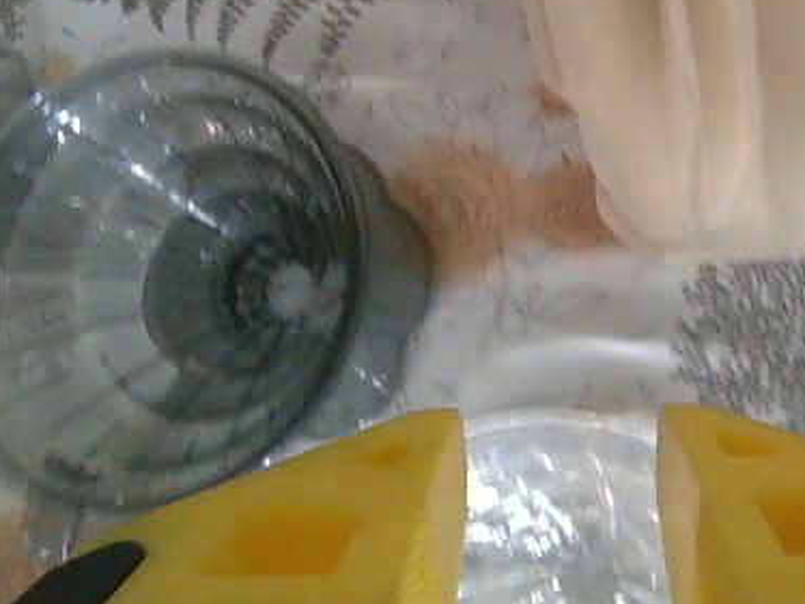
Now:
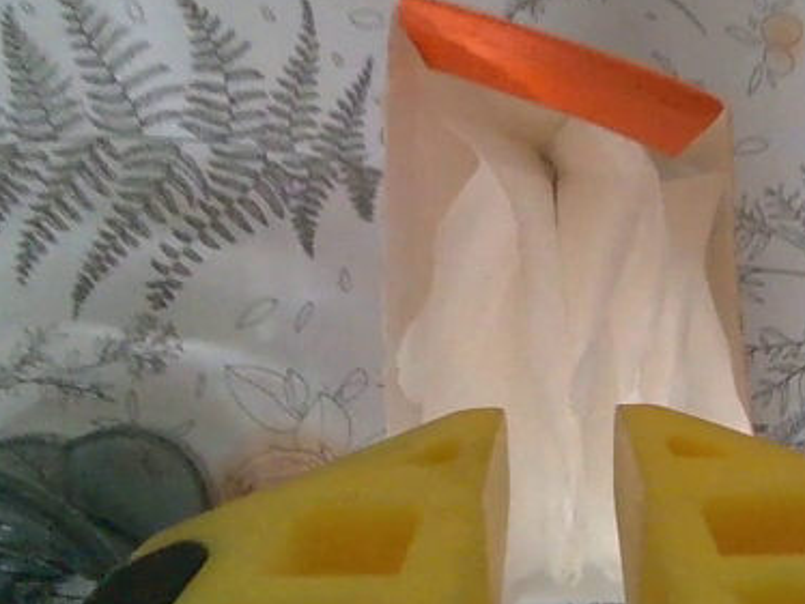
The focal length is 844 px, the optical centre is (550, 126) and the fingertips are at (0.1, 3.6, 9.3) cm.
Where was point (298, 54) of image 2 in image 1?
out of view
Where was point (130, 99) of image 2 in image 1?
out of view
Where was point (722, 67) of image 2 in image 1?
out of view
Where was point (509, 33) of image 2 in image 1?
out of view
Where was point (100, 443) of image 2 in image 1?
[294, 149]
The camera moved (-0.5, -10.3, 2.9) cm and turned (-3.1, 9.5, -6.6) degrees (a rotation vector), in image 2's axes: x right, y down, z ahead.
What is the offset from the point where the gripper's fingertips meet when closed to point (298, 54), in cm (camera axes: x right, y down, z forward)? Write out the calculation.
Match in image 1: out of view, so can't triangulate
Estimated depth ≈ 25.5 cm
Right of the camera = (x − centre x) × depth ÷ focal length = (298 − 550) × 25.5 ÷ 844 = -7.6 cm
Down from the camera = (y − centre y) × depth ÷ focal length = (54 − 126) × 25.5 ÷ 844 = -2.2 cm
Offset = (right, down, depth) − fingertips = (-7.6, -2.2, 25.5) − (0.1, 3.6, 9.3) = (-7.7, -5.8, 16.2) cm
If I closed now, would that point be between the fingertips? no
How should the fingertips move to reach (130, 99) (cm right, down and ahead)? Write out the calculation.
Match in image 1: out of view, so can't triangulate
Estimated depth ≈ 24.9 cm
Right of the camera = (x − centre x) × depth ÷ focal length = (130 − 550) × 24.9 ÷ 844 = -12.4 cm
Down from the camera = (y − centre y) × depth ÷ focal length = (99 − 126) × 24.9 ÷ 844 = -0.8 cm
Offset = (right, down, depth) − fingertips = (-12.4, -0.8, 24.9) − (0.1, 3.6, 9.3) = (-12.5, -4.4, 15.6) cm
If I closed now, would that point be between the fingertips? no
